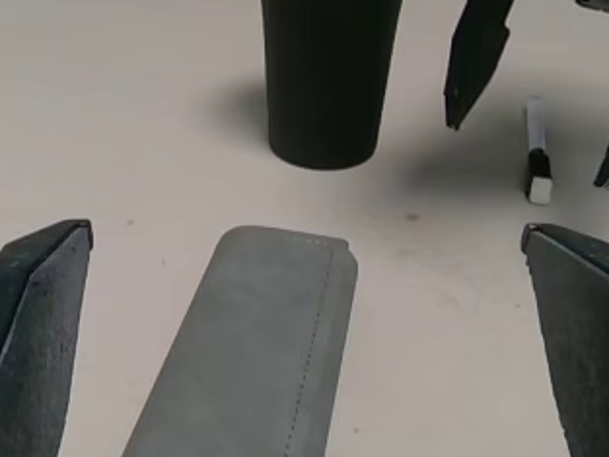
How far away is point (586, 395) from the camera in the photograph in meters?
0.10

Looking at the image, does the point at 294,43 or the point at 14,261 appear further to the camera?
the point at 294,43

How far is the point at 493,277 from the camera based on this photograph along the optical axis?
33.6 cm

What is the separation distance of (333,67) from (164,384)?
7.27 inches

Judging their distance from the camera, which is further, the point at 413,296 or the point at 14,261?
the point at 413,296

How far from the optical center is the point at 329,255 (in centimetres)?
30.0

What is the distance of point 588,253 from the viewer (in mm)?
106

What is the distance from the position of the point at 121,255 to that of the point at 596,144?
26.7cm

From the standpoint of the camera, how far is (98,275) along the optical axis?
32.5 centimetres

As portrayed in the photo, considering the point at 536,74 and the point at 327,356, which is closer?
the point at 327,356

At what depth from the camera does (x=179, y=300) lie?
314mm

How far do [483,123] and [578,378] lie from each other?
0.36 meters

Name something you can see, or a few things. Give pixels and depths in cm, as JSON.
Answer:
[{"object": "black cup", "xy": [331, 41], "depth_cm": 35.6}]

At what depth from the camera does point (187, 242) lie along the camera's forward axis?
1.140 ft

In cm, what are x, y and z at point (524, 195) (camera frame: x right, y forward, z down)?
(10.8, 39.1, -1.7)

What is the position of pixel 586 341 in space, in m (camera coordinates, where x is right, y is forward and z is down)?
(0.036, 0.104, 0.014)

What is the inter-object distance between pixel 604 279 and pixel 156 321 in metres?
0.23

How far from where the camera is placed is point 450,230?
36.3cm
